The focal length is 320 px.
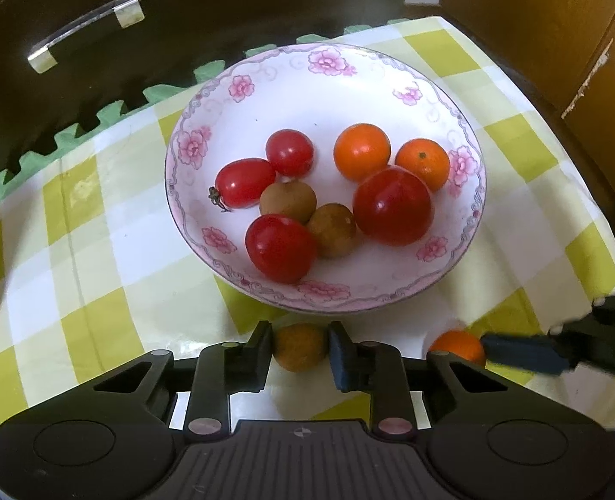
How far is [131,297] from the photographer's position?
0.17 meters

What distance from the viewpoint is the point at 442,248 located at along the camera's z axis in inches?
6.27

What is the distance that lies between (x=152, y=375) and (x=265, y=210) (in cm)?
10.3

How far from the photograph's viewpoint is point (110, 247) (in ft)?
0.60

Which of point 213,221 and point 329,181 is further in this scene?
point 329,181

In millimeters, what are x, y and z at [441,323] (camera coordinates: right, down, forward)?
(78, 42, 172)

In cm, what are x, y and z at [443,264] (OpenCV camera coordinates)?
(6.8, 0.7, 15.0)

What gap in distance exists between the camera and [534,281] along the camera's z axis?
18.0 centimetres

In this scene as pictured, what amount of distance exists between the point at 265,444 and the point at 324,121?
0.648ft

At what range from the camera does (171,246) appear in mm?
184

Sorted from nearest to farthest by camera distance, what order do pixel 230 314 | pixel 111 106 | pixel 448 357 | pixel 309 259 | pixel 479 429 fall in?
pixel 479 429
pixel 448 357
pixel 309 259
pixel 230 314
pixel 111 106

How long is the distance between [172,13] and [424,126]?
20.4 centimetres

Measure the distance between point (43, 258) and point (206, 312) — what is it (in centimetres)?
13.9

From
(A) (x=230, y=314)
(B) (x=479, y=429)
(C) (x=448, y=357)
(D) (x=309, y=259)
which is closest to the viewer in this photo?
(B) (x=479, y=429)

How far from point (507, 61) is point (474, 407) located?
2.621 ft

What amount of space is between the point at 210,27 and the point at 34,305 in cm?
24.9

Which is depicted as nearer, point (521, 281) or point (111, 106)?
point (521, 281)

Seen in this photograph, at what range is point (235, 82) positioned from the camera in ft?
0.63

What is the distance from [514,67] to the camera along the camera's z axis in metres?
0.54

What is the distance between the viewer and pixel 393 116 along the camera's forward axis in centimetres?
20.5

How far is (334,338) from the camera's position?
13.2cm

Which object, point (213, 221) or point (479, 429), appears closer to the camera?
point (479, 429)

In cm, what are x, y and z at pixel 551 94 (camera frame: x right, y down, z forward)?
(51.5, -33.1, 47.5)
